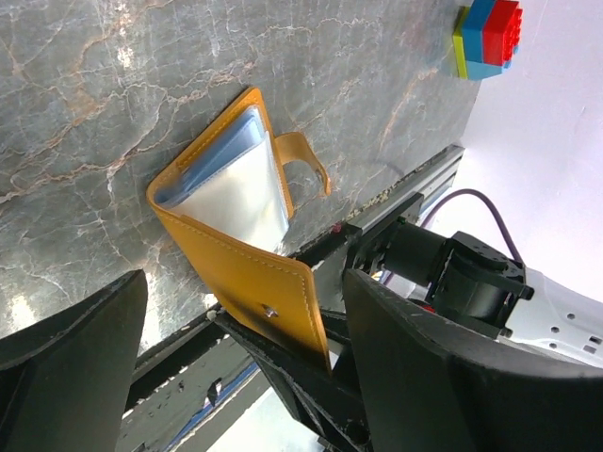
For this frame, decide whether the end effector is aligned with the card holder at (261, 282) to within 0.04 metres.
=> Yes.
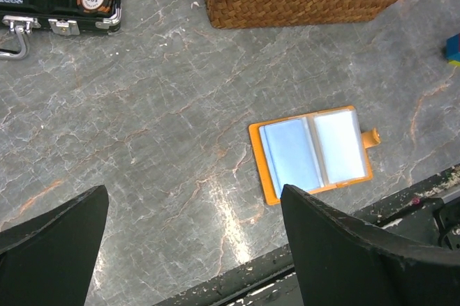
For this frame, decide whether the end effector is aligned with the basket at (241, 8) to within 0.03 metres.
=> No.
